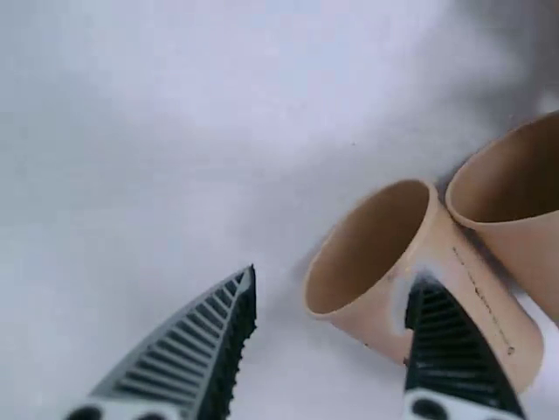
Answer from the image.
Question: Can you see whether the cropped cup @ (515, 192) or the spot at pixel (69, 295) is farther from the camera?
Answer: spot at pixel (69, 295)

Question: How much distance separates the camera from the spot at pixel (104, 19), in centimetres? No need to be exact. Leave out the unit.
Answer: 17

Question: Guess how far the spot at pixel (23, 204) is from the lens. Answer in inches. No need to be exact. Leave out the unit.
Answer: 8

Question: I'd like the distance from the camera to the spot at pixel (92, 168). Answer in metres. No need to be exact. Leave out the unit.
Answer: 0.20

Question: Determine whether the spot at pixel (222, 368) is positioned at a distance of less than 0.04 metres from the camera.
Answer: no

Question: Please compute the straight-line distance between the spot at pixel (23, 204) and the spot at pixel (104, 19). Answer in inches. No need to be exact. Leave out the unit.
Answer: 4

